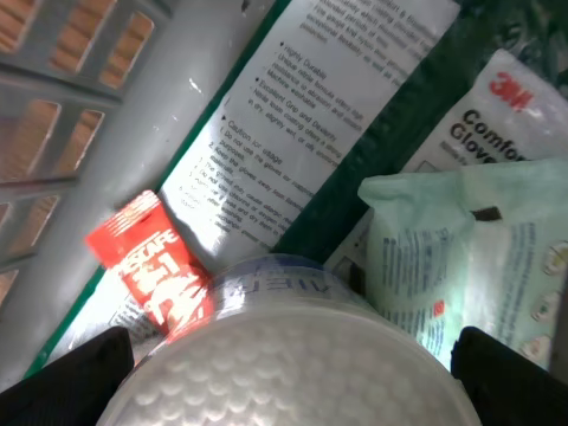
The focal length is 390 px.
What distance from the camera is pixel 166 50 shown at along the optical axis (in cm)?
14.1

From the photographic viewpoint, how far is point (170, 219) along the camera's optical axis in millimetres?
153

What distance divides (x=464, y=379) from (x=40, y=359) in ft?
0.572

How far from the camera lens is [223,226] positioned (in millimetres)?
153

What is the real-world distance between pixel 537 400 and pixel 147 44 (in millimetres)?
146

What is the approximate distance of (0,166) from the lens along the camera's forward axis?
0.356 ft

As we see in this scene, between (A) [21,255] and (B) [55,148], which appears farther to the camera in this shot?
(A) [21,255]

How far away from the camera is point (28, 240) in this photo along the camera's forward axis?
0.479ft

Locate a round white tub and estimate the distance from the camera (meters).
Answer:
(284, 337), 0.073 meters

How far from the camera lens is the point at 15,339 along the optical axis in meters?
0.169

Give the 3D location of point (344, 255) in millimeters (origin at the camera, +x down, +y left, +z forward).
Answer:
(17, -24, 152)

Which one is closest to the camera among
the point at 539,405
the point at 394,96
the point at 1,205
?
the point at 539,405

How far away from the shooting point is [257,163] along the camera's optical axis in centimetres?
14.8

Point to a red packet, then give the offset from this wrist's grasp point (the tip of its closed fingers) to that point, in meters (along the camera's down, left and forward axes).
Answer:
(148,266), offset (-0.013, 0.052, 0.054)

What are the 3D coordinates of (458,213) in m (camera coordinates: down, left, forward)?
(0.000, -0.058, 0.128)

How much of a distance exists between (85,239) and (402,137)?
13.3cm

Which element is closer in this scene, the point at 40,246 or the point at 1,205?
the point at 1,205

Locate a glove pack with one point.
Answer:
(509, 130)

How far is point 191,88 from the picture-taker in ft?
0.484

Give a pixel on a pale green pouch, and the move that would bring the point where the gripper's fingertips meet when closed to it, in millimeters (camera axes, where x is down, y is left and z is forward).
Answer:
(462,260), offset (-17, -61, 34)

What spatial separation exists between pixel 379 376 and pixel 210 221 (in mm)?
96
